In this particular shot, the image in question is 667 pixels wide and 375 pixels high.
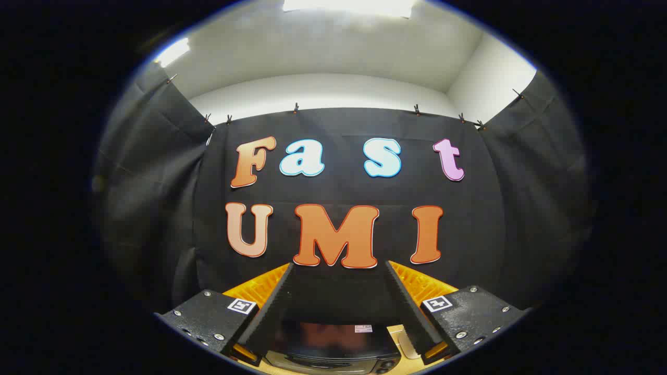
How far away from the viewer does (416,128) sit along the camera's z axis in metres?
0.81

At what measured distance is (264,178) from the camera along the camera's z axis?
0.77 meters

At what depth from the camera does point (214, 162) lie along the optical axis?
82.4cm

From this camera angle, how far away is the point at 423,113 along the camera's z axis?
0.85 m

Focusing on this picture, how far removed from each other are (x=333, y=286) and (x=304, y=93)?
7.118 ft

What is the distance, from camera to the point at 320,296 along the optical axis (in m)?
0.60

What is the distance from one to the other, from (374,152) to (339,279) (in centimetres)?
66.5

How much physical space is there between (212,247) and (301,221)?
0.57 m

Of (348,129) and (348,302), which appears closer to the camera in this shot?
(348,302)

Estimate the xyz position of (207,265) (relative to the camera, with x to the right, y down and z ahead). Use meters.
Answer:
(-0.762, 0.473, 0.678)

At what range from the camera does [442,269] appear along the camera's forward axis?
0.60 m

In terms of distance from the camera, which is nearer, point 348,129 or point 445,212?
point 445,212

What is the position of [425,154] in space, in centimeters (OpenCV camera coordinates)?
(43.6, -22.8, 75.8)

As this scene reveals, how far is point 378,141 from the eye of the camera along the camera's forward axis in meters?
0.78

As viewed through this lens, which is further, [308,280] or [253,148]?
[253,148]

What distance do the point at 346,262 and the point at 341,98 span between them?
74.75 inches

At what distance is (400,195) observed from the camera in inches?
27.77

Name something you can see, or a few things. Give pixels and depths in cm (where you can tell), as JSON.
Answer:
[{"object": "ceiling light", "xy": [349, 4]}, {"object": "light wooden table", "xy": [395, 330]}, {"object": "small label", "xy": [363, 328]}, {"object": "toaster oven", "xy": [334, 347]}, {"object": "knob", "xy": [388, 365]}, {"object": "white wall", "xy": [322, 93], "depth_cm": 170.2}]
